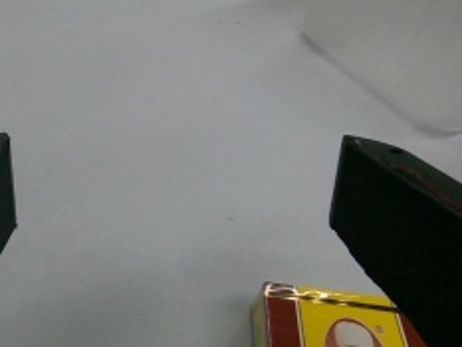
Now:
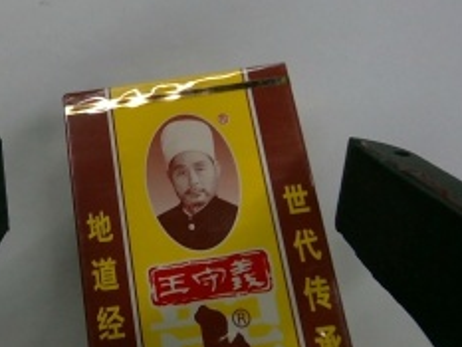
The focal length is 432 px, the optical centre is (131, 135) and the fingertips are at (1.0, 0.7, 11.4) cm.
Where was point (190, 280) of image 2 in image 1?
out of view
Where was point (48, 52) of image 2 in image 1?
[230, 252]
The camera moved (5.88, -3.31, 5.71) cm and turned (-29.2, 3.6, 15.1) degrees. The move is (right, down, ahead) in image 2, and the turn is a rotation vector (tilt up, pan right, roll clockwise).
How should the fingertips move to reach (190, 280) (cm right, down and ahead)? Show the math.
Match in image 1: out of view, so can't triangulate
Depth ≈ 9.8 cm
Right of the camera = (x − centre x) × depth ÷ focal length = (190 − 131) × 9.8 ÷ 432 = 1.3 cm
Down from the camera = (y − centre y) × depth ÷ focal length = (280 − 135) × 9.8 ÷ 432 = 3.3 cm
Offset = (right, down, depth) − fingertips = (1.3, 3.3, 9.8) − (1.0, 0.7, 11.4) = (0.3, 2.6, -1.6) cm
Between the fingers? no
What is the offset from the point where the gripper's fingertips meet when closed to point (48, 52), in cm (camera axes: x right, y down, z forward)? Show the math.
Match in image 1: (230, 252)
Lens distortion: small
Corrected for the turn = (230, 252) rotated by (29.2, -3.6, -15.1) degrees = (200, 3)
Shift in x = 200 − 48 = 152 px
Pixels from centre = 200 − 131 = 69 px
Depth = (focal length × move right − pixels from centre × move ahead) ÷ shift = (432 × 5.88 − 69 × 5.71) ÷ 152 = (2540.16 − 393.99) ÷ 152 = 2146.17 ÷ 152 = 14.1 cm
Right of the camera = (x − centre x) × depth ÷ focal length = (48 − 131) × 14.1 ÷ 432 = -2.7 cm
Down from the camera = (y − centre y) × depth ÷ focal length = (52 − 135) × 14.1 ÷ 432 = -2.7 cm
Offset = (right, down, depth) − fingertips = (-2.7, -2.7, 14.1) − (1.0, 0.7, 11.4) = (-3.7, -3.4, 2.7) cm
Between the fingers? no
